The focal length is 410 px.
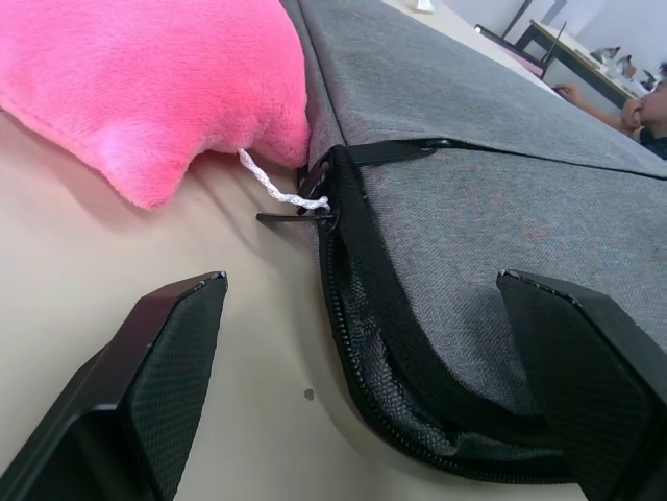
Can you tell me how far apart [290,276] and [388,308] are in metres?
0.04

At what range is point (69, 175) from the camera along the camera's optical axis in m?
0.11

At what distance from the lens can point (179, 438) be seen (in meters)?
0.07

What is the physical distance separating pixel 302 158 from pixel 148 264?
0.07 metres

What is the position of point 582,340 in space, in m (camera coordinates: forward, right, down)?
(0.069, 0.043, 0.016)

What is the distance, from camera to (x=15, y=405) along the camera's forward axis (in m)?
0.07

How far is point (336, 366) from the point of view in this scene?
11.3cm

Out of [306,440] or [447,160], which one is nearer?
[306,440]

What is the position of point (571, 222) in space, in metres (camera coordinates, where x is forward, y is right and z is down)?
(0.141, 0.083, -0.009)

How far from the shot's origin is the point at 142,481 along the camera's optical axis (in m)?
0.06

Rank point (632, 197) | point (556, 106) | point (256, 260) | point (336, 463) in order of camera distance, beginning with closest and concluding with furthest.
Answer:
point (336, 463) → point (256, 260) → point (632, 197) → point (556, 106)

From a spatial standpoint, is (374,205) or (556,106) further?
(556,106)

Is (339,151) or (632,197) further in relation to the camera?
(632,197)

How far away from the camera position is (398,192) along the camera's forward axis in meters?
0.12

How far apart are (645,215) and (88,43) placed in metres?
0.20

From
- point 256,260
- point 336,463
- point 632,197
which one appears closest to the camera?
point 336,463

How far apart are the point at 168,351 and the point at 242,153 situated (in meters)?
0.08

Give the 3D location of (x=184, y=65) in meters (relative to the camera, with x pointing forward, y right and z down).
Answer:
(0.115, -0.041, -0.052)

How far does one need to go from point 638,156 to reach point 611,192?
81 mm

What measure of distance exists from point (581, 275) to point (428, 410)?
0.06m

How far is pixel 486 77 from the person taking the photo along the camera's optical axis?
0.23m

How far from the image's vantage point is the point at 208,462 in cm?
8.2

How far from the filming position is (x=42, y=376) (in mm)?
76
